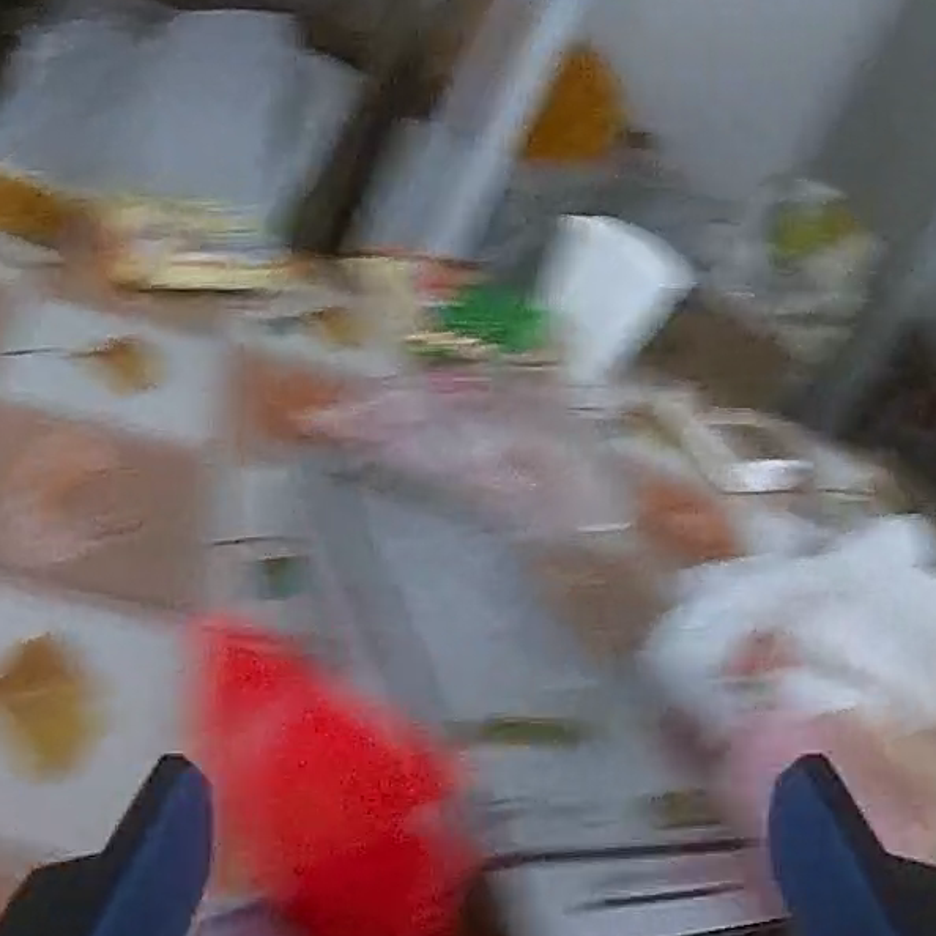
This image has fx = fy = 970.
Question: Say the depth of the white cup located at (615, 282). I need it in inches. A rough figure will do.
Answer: I'd say 21 in.

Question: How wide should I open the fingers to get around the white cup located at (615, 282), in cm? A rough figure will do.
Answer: Roughly 8 cm.

